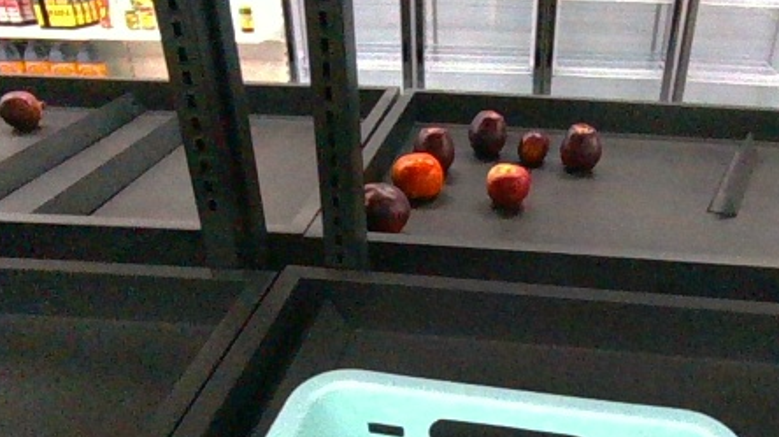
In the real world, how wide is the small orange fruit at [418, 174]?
about 8.6 centimeters

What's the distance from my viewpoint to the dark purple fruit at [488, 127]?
about 137.5 centimeters

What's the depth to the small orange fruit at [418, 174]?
about 117.5 centimeters

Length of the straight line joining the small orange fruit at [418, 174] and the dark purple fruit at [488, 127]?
about 26.9 centimeters

